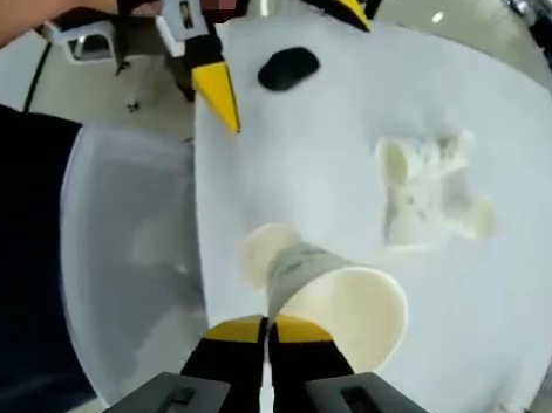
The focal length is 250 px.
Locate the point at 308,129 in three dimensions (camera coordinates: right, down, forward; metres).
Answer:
(0.048, -0.112, 0.346)

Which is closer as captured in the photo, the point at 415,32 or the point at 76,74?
the point at 415,32

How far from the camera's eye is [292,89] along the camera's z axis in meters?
0.350

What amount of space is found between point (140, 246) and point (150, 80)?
1.188 m

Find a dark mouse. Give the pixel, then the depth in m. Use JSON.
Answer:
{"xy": [287, 69], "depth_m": 0.331}

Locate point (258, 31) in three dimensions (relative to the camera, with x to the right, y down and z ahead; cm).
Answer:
(-2.7, -30.9, 35.6)

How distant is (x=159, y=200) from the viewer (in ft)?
1.014

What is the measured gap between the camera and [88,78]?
105.9 cm

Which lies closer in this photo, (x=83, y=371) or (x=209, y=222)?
(x=83, y=371)

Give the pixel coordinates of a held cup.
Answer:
[340,302]

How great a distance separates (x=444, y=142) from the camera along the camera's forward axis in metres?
0.301

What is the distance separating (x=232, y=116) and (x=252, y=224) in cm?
20.4

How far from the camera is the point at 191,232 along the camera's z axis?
0.365m

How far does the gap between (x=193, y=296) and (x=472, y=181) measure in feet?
1.750

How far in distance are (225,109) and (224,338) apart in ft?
0.419

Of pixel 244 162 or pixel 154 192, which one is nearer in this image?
pixel 154 192

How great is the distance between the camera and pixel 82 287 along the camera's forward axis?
0.196 meters

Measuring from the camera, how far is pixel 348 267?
9.7cm

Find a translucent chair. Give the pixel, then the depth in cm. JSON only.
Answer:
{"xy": [130, 261], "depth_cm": 27.0}

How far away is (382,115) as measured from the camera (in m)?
0.351
